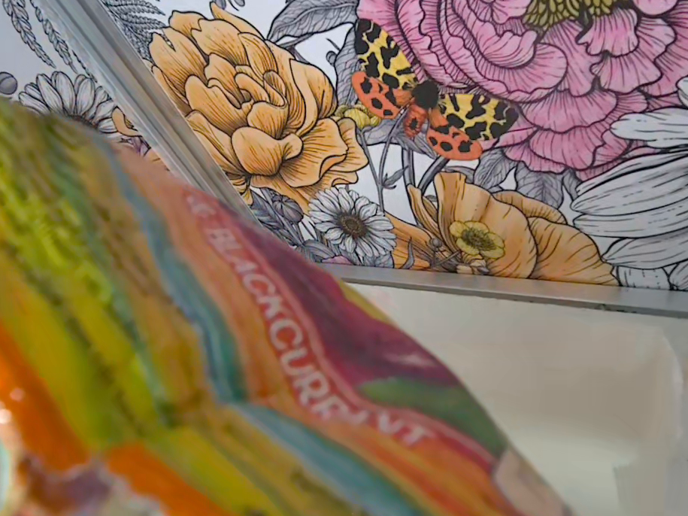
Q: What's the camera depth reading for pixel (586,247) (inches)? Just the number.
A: 19.9
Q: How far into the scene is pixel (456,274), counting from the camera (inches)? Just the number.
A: 24.6
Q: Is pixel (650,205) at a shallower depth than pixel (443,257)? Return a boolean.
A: True
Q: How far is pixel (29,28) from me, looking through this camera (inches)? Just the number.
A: 21.5
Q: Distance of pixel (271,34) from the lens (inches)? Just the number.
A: 19.5
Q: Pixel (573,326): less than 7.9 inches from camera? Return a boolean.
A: False
